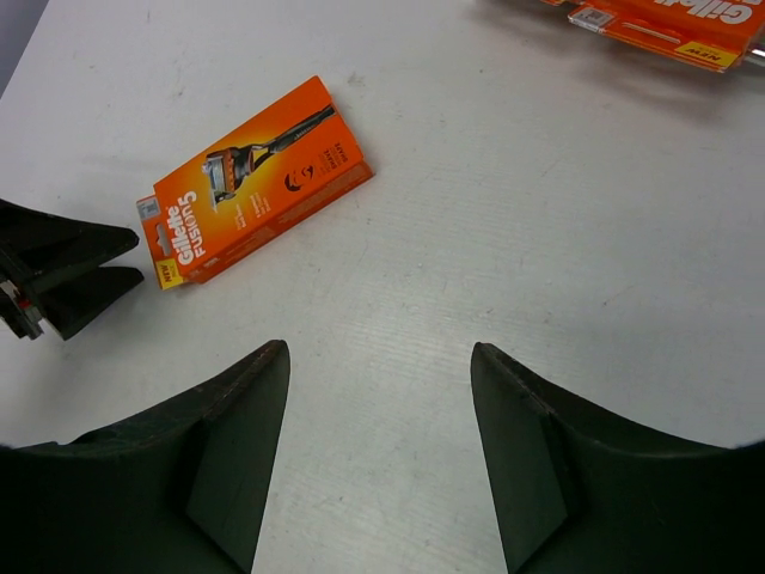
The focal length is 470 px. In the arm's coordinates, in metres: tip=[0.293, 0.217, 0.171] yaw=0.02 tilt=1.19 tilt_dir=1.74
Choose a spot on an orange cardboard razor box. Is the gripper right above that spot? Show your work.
Orange cardboard razor box: at (285, 164)
Going straight down, the gripper lands at: (466, 387)
Gap right in the image ~ -0.129 m
Gap up in the image ~ 0.173 m
Image right, in the arm's axes = (cos(yaw), sin(yaw)) = (cos(0.02), sin(0.02)) = (1.000, 0.020)
Image up, in the arm's axes = (-sin(yaw), cos(yaw)) = (-0.020, 1.000)
Move = gap right * image right + gap up * image up = -0.129 * (1.000, 0.020) + 0.173 * (-0.020, 1.000) = (-0.132, 0.170) m
New position = tip + move = (0.293, 0.217) + (-0.132, 0.170) = (0.161, 0.387) m
Length of the move = sqrt((-0.132)**2 + 0.170**2) = 0.215 m
Lined up (within 0.02 m)? 0.215 >= 0.02, so no
